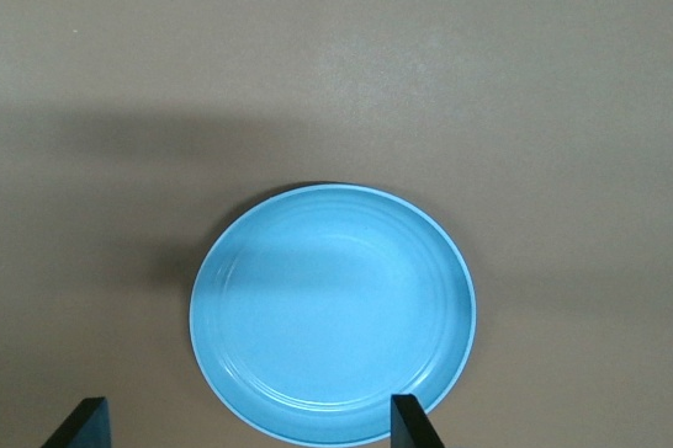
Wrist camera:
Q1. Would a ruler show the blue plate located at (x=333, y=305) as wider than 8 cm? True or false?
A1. true

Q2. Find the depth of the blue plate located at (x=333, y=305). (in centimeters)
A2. 34.5 cm or so.

